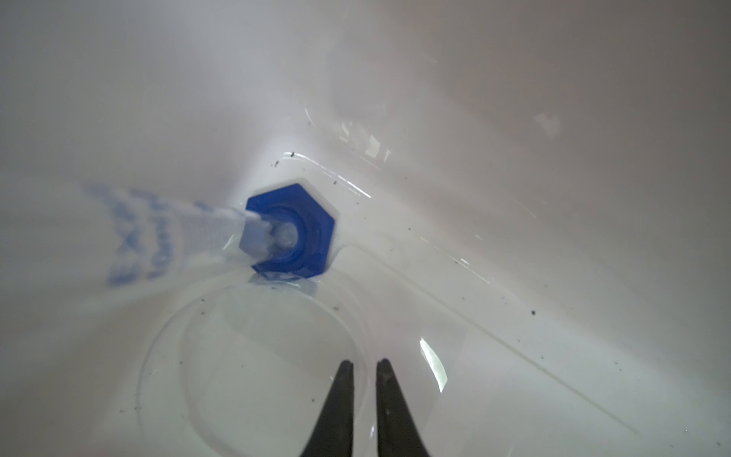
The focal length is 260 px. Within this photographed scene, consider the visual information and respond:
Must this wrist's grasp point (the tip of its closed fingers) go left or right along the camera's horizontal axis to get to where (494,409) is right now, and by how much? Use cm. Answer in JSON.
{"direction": "right", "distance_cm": 6.3}

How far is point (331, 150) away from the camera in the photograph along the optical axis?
116 mm

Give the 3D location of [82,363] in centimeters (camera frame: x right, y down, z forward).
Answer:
(-13.0, 5.8, 11.8)

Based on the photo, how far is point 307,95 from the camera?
11.7 centimetres

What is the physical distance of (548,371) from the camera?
12.1cm

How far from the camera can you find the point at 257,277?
0.116 m

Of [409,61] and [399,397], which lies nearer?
[399,397]

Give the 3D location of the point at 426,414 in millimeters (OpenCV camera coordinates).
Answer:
(29, 82, 121)

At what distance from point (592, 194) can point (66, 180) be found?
0.240 meters

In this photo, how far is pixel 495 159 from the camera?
0.384ft

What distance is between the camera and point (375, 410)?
0.393 ft

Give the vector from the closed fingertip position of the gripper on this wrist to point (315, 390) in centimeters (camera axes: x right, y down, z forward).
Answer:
(-2.2, 2.0, 2.4)

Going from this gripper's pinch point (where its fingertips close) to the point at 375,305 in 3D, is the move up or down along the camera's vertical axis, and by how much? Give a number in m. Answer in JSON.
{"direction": "up", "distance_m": 0.017}

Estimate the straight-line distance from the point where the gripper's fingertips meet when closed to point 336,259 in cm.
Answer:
4.5

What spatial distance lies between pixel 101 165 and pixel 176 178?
33 mm

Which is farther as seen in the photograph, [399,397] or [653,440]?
[653,440]

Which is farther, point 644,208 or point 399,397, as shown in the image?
point 644,208

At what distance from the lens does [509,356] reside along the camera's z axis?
4.74 inches

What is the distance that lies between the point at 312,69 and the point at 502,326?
141mm

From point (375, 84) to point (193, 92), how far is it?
0.270 feet

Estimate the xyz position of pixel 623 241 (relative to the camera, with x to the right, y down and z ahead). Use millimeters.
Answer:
(122, 5, 120)

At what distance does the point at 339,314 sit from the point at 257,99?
3.92 inches

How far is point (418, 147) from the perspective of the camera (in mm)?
116

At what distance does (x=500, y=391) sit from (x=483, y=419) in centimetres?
1.5

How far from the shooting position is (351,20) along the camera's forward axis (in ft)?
0.383
